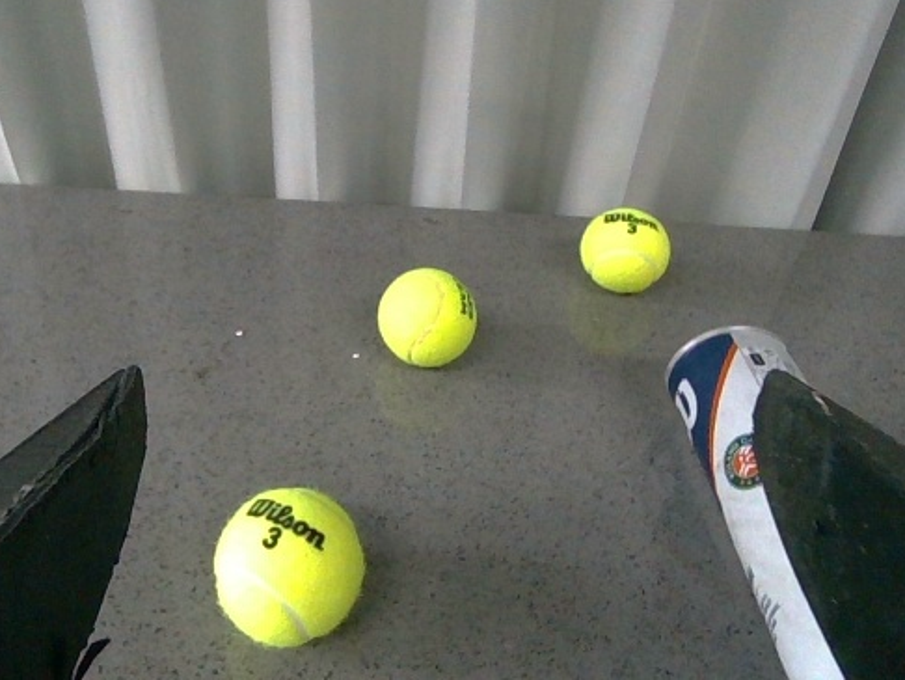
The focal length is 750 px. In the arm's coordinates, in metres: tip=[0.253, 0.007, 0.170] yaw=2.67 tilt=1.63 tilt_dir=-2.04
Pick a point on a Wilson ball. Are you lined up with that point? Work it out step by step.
Wilson ball: at (287, 563)
Spot straight below the gripper: below the picture
Error right in the picture ≈ -0.041 m
Error up in the picture ≈ 0.142 m
Picture right, in the arm's axes = (cos(yaw), sin(yaw)) = (cos(2.67), sin(2.67)) = (-0.891, 0.454)
Picture up, in the arm's axes = (-sin(yaw), cos(yaw)) = (-0.454, -0.891)
Move = error right × picture right + error up × picture up = -0.041 × (-0.891, 0.454) + 0.142 × (-0.454, -0.891) = (-0.028, -0.145) m
Target = tip + move = (0.253, 0.007) + (-0.028, -0.145) = (0.225, -0.138) m
Length of the move = √((-0.028)² + (-0.145)²) = 0.148 m
Lined up (within 0.02 m)? 0.148 ≥ 0.02, so no
